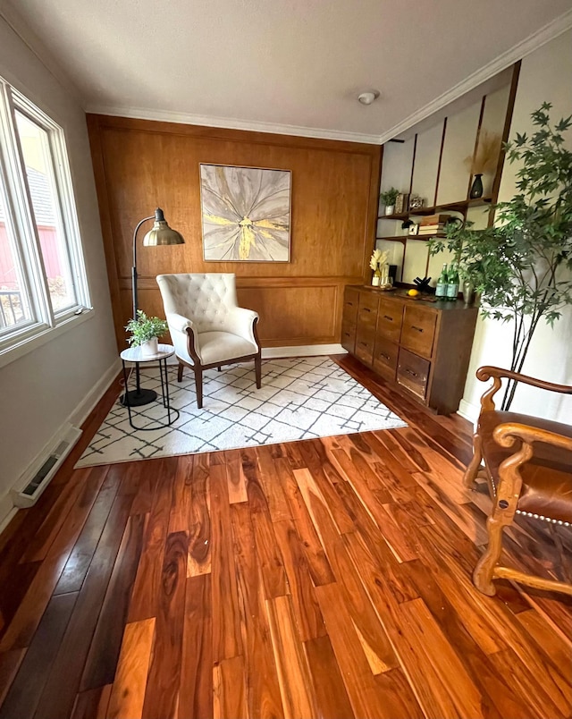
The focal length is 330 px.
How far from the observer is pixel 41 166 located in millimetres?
2326

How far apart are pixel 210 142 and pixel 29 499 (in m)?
3.37

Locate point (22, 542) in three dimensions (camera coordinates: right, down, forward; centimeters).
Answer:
(-114, 79, 142)

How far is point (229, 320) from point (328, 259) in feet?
4.90

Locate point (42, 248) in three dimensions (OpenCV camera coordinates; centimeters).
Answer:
(-161, -74, 217)

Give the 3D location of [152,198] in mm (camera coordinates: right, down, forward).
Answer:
(-1347, -1617, 3303)

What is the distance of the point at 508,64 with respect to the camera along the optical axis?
2.09m

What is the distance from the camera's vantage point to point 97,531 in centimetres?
149

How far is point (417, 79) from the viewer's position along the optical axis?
2.40 meters

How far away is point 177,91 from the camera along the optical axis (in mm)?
2689

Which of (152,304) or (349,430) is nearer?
(349,430)

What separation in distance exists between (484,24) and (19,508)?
11.6 feet

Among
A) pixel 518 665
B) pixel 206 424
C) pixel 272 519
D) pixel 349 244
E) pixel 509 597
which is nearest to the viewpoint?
pixel 518 665

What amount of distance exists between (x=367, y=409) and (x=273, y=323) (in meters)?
1.70

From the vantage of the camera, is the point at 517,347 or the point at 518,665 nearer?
the point at 518,665

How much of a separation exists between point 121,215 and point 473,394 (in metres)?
3.62

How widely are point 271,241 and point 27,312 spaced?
242cm

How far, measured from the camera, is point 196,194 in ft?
11.1

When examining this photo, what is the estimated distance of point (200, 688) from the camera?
955mm

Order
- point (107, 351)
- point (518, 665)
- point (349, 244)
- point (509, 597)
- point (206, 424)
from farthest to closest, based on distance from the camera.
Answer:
point (349, 244) → point (107, 351) → point (206, 424) → point (509, 597) → point (518, 665)

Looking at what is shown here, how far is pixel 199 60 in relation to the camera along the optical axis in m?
2.22

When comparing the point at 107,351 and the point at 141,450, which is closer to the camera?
the point at 141,450

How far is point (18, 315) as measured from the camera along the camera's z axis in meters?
1.89
